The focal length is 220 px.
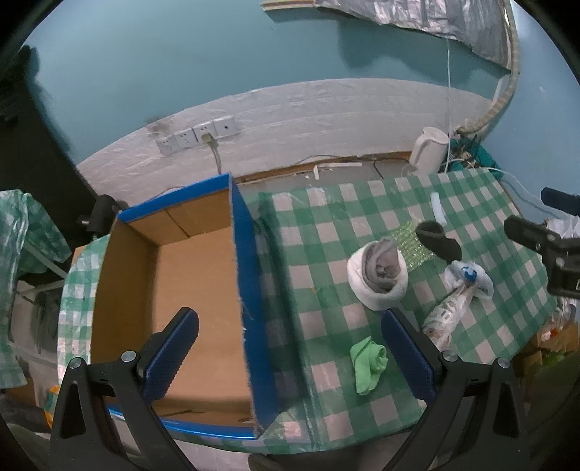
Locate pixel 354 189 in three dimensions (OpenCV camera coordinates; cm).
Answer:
(11.7, -9.8, 37.8)

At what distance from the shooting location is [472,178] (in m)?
0.373

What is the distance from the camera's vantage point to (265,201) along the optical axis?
37.9 centimetres

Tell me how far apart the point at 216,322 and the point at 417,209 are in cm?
39.1

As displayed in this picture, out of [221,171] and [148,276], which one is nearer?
[148,276]

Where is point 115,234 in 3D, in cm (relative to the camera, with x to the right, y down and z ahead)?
(-28.3, -1.6, 28.4)

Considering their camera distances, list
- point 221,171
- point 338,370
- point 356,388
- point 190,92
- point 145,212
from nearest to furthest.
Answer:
point 356,388 < point 338,370 < point 145,212 < point 190,92 < point 221,171

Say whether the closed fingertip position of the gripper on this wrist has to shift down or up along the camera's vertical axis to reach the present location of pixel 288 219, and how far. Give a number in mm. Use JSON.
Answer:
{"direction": "up", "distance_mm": 75}

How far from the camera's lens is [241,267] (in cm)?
22.2

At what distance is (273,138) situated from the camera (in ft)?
2.668

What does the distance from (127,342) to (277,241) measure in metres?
0.289

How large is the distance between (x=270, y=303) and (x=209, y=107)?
719 mm

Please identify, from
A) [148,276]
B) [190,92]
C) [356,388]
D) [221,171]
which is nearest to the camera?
[356,388]

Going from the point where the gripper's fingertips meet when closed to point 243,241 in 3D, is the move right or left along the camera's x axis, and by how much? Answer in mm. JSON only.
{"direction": "left", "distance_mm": 54}

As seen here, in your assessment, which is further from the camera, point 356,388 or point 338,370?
point 338,370

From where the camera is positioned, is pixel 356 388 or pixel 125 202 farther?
pixel 125 202

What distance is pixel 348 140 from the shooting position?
0.851 meters

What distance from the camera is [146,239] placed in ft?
1.171

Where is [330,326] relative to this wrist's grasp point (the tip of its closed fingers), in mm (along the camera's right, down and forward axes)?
(54, 71, 139)

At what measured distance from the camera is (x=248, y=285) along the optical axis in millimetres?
234

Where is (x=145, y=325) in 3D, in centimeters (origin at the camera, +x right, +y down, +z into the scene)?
(-24.0, 13.6, 30.0)

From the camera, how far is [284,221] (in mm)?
354

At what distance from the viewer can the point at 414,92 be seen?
64.1 cm

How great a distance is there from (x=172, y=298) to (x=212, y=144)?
2.226 feet

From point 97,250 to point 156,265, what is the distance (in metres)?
0.212

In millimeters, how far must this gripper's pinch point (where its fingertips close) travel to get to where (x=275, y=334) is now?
164

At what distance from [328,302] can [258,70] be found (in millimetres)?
722
